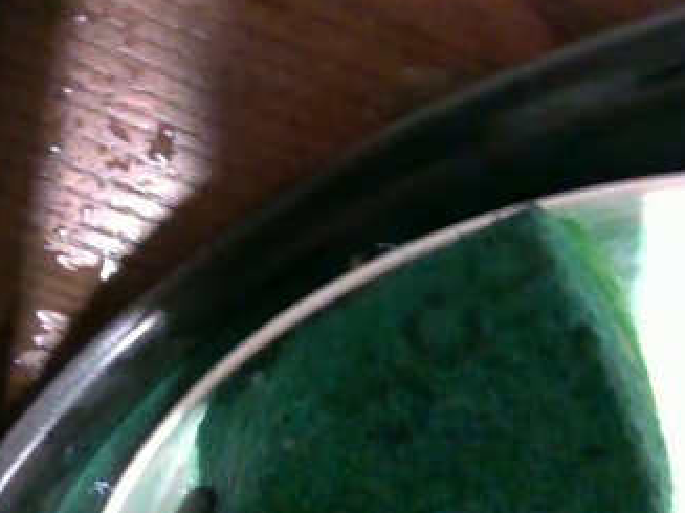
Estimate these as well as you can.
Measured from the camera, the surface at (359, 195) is 97 mm away.
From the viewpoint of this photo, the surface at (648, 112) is 98 mm away.
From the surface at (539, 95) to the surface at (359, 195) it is 27 mm.
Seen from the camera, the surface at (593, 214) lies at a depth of 104 mm.
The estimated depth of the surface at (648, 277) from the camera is 111 mm.
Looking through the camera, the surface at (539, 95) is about 95 mm away.
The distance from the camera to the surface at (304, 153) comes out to 103 mm.
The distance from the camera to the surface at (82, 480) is 108 mm.
